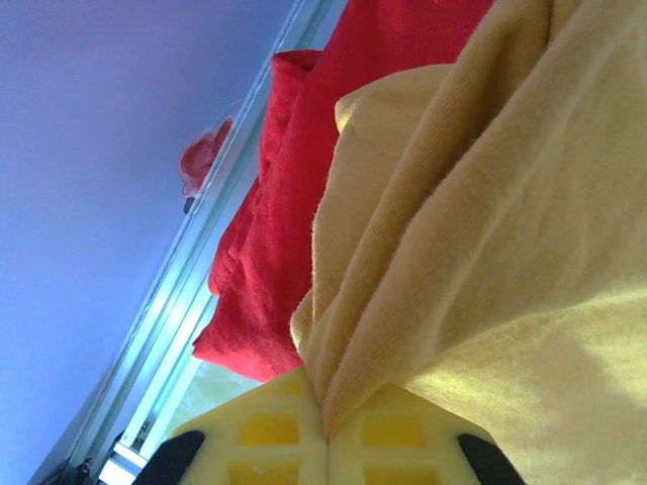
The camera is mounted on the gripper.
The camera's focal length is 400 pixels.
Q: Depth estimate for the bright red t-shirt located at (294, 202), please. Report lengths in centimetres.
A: 18.0 centimetres
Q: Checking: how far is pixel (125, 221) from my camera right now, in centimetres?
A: 23.6 centimetres
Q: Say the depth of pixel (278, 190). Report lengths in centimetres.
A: 18.2 centimetres
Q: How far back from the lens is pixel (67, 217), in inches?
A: 7.4 inches
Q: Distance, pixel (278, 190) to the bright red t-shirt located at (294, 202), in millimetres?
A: 10 millimetres
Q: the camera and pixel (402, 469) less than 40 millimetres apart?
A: no
